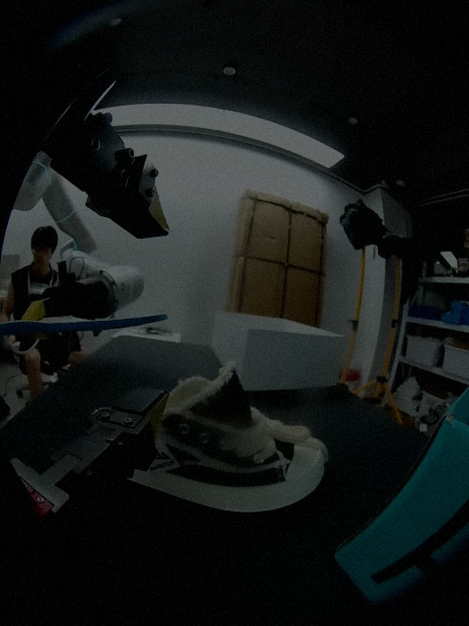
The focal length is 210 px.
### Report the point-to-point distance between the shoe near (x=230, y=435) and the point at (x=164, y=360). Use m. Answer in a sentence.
The shoe near (x=230, y=435) and the point at (x=164, y=360) sit about 0.44 m from each other.

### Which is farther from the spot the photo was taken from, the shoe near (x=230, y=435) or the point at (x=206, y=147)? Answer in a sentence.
Comparing the point at (x=206, y=147) and the shoe near (x=230, y=435), the more distant object is the point at (x=206, y=147).

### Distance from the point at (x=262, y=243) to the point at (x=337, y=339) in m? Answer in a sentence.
In the real scene, the point at (x=337, y=339) and the point at (x=262, y=243) are separated by 1.23 m, point to point.

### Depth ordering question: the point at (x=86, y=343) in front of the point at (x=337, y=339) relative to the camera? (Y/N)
N

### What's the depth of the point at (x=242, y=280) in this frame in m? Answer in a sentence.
In camera coordinates, the point at (x=242, y=280) has a depth of 1.53 m.

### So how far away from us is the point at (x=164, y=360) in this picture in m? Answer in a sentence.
From the lens, the point at (x=164, y=360) is about 0.54 m away.

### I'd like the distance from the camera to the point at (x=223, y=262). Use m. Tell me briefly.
The point at (x=223, y=262) sits 1.59 m from the camera.

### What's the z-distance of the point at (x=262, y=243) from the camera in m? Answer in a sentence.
In camera coordinates, the point at (x=262, y=243) has a depth of 1.55 m.

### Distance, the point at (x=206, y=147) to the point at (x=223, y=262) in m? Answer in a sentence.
A string stretched from the point at (x=206, y=147) to the point at (x=223, y=262) would measure 1.18 m.

